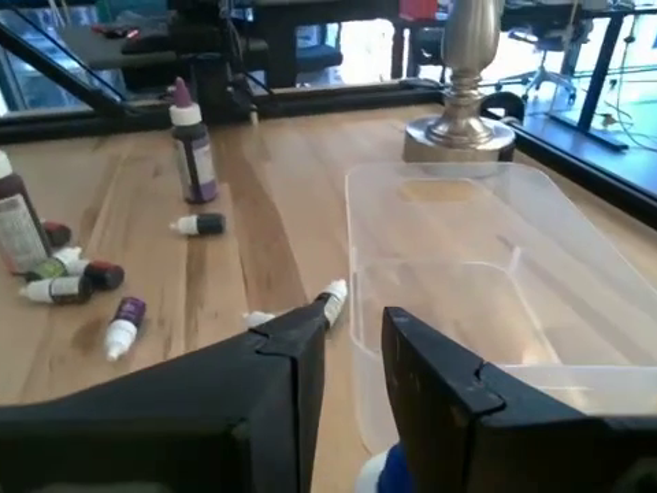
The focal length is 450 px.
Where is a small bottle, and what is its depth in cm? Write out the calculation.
Location: (190, 130)
Opposite edges: (182, 80), (202, 203)
Span in the image = √((202 - 182)² + (203 - 80)²) = 125 px
True span ≈ 11.6 cm
Depth = focal length · true span / span in the image = 450 · 11.6 / 125 = 41.8 cm
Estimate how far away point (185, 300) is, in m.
0.323
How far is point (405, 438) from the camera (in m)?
0.088
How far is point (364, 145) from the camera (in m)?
0.579
